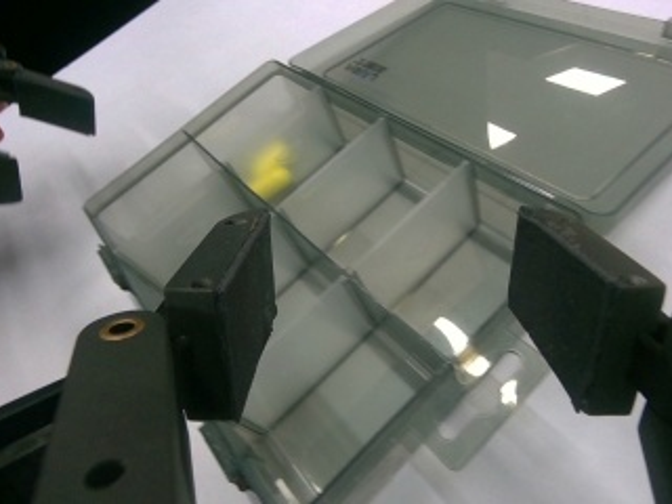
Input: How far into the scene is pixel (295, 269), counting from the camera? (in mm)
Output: Somewhere near 215 millimetres.
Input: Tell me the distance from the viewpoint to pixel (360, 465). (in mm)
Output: That's 124 millimetres.
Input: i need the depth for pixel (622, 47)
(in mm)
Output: 229 millimetres or so.
